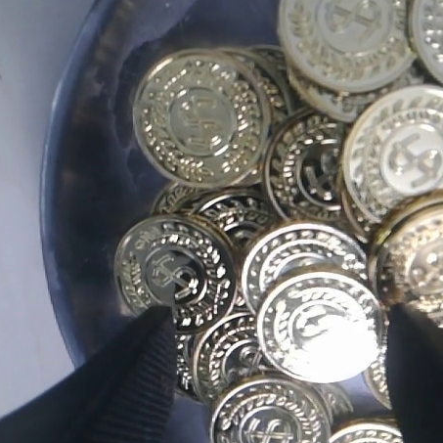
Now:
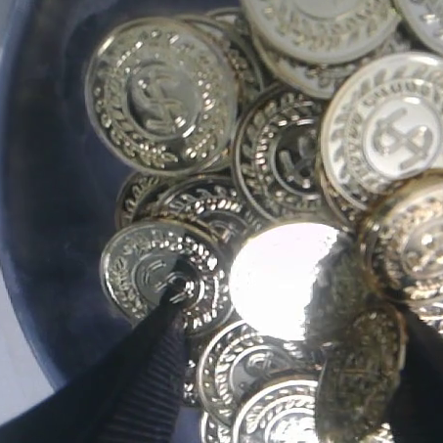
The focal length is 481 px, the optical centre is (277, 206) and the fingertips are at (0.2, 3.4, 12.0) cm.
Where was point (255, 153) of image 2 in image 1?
[283, 167]
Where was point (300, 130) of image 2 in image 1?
[324, 148]
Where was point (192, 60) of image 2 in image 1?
[230, 86]
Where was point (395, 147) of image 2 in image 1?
[408, 167]
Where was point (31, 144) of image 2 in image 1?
[82, 155]
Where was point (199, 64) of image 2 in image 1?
[237, 89]
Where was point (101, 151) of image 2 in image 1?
[143, 164]
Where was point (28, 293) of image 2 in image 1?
[67, 290]
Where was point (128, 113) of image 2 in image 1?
[171, 132]
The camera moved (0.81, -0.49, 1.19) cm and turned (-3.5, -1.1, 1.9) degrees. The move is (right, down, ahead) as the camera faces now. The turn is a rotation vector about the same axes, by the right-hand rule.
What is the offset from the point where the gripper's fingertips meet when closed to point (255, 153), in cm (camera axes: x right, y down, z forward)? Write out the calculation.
In image 1: (283, 167)
Lens distortion: small
Without the rotation = (283, 167) rotated by (3.5, 1.1, -1.9) degrees = (291, 137)
Shift in x = 291 - 255 = 36 px
Pixels from centre = 291 - 277 = 14 px
Depth = (focal length × move right - pixels from centre × move ahead) / shift = (481 × 0.81 - 14 × 1.19) / 36 = (389.61 - 16.66) / 36 = 372.95 / 36 = 10.4 cm
Right of the camera = (x - centre x) × depth / focal length = (255 - 277) × 10.4 / 481 = -0.5 cm
Down from the camera = (y - centre y) × depth / focal length = (153 - 206) × 10.4 / 481 = -1.1 cm
From the fingertips = (right, down, depth) - fingertips = (-0.5, -1.1, 10.4) - (0.2, 3.4, 12.0) = (-0.7, -4.5, -1.6) cm
Between the fingers? no
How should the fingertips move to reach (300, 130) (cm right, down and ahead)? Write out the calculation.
In image 1: (324, 148)
Lens distortion: small
Without the rotation = (324, 148) rotated by (3.5, 1.1, -1.9) degrees = (331, 116)
Shift in x = 331 - 300 = 31 px
Pixels from centre = 331 - 277 = 54 px
Depth = (focal length × move right - pixels from centre × move ahead) / shift = (481 × 0.81 - 54 × 1.19) / 31 = (389.61 - 64.26) / 31 = 325.35 / 31 = 10.5 cm
Right of the camera = (x - centre x) × depth / focal length = (300 - 277) × 10.5 / 481 = 0.5 cm
Down from the camera = (y - centre y) × depth / focal length = (130 - 206) × 10.5 / 481 = -1.7 cm
From the fingertips = (right, down, depth) - fingertips = (0.5, -1.7, 10.5) - (0.2, 3.4, 12.0) = (0.3, -5.1, -1.5) cm
Between the fingers? no
